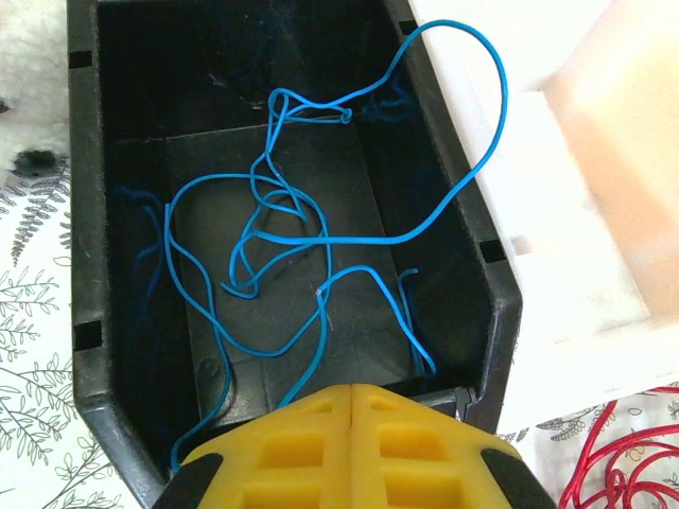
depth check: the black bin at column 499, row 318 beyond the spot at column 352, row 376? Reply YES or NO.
NO
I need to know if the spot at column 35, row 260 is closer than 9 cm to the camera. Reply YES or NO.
NO
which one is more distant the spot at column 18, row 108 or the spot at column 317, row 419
spot at column 18, row 108
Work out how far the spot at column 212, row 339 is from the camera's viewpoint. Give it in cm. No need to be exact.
18
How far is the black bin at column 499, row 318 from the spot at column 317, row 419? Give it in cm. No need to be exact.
7
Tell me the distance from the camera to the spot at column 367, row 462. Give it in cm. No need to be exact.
6
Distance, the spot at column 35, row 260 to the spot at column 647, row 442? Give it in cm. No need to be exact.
28
